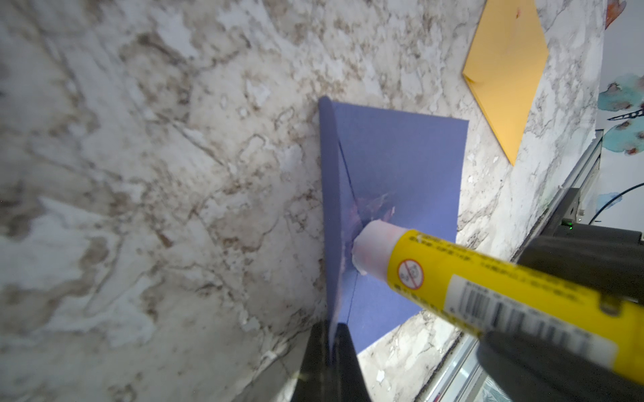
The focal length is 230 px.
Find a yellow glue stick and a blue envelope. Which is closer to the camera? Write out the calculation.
Yellow glue stick: at (486, 293), depth ~ 5.8 cm
Blue envelope: at (392, 155), depth ~ 10.3 cm
Depths: 5.8 < 10.3
Answer: yellow glue stick
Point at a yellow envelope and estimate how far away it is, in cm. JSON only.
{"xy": [508, 51], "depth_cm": 16.0}
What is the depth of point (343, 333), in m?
0.086
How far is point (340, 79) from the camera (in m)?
0.087
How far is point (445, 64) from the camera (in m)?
0.123
